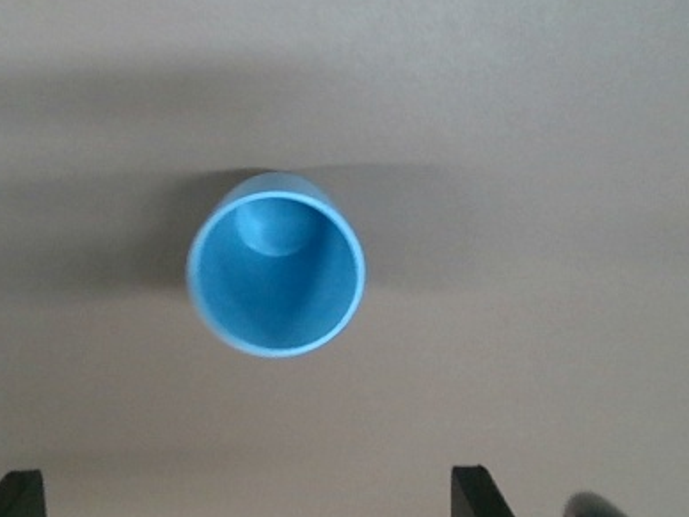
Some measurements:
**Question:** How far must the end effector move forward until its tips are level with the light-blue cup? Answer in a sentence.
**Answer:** Along the tool axis, the light-blue cup sits beyond the tool tip by 24.2 centimetres.

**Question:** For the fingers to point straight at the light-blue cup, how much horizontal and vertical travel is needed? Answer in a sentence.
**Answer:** For the TCP to aim directly at the light-blue cup, the required in-plane correction is 0.3 centimetres to the right and 0.8 centimetres up.

